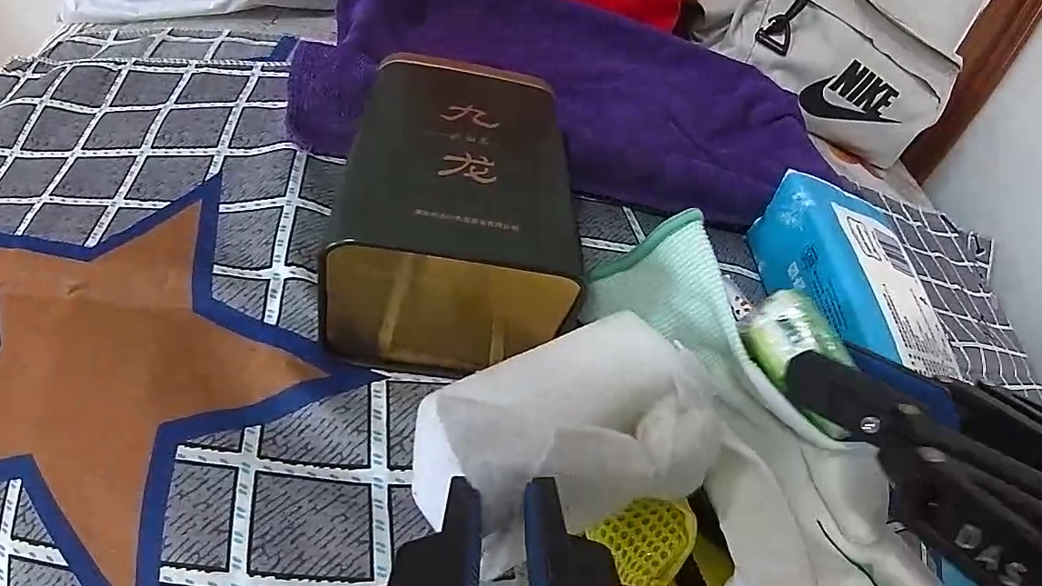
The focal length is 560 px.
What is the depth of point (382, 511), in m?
0.17
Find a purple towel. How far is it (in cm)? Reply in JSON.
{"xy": [600, 85], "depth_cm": 35.7}
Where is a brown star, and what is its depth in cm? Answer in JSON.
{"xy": [92, 376], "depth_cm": 15.7}
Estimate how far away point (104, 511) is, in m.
0.14
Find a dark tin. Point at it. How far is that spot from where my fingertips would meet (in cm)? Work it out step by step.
Where the fingertips would meet: at (499, 497), depth ~ 13.1 cm
Dark tin: at (455, 194), depth ~ 16.4 cm
Forward = object depth - fingertip depth = 16.4 - 13.1 = 3.3 cm
Right of the fingertips ~ -1.3 cm
Down from the fingertips ~ -8.2 cm
Distance = sqrt(forward**2 + right**2 + down**2) = sqrt(3.3**2 + (-1.3)**2 + (-8.2)**2) = 8.9 cm
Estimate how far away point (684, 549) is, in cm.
15.1
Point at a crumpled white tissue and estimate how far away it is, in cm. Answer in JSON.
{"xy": [555, 412], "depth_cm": 14.2}
